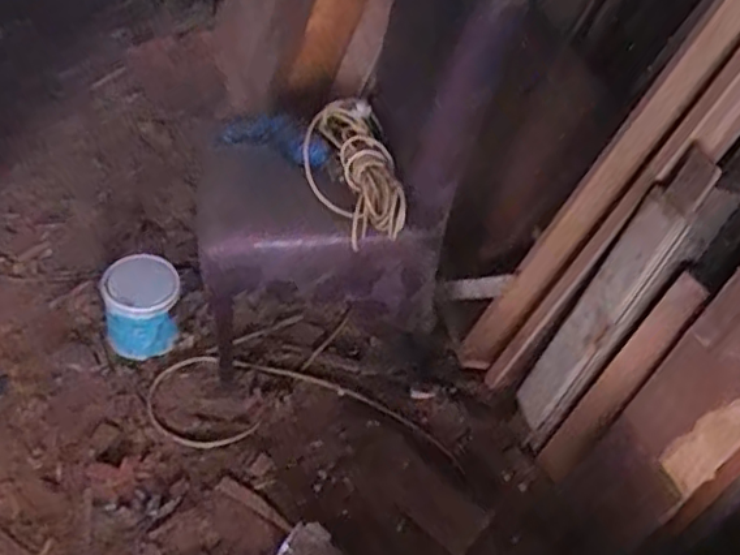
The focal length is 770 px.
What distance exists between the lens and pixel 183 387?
191.3 centimetres

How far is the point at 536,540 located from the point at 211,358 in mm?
896

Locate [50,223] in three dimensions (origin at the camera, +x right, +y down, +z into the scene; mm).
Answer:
(-961, -162, 2302)

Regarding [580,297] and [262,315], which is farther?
[262,315]

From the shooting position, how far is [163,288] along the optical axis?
1.890 meters

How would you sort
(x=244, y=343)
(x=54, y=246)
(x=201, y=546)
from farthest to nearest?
(x=54, y=246), (x=244, y=343), (x=201, y=546)

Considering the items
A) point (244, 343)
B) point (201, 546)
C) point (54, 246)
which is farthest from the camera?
point (54, 246)

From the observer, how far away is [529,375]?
1843mm

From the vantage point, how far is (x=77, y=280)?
2.044 m

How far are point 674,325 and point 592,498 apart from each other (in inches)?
17.45

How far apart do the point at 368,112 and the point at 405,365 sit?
641mm

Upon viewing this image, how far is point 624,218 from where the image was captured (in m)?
1.625

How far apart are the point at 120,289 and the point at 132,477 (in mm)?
445

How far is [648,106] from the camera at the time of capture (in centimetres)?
154.7

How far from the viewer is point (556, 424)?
1.752 m

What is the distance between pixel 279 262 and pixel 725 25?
98.3cm

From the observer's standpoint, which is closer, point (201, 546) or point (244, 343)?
point (201, 546)

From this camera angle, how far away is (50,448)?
1745 mm

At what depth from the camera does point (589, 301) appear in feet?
5.432

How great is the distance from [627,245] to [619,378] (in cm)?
28.4

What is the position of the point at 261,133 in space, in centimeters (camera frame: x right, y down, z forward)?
(-23.5, -31.1, 165.3)

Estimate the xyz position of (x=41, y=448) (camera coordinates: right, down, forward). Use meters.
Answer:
(-0.750, 0.391, 1.748)

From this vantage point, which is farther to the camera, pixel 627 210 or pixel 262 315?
pixel 262 315
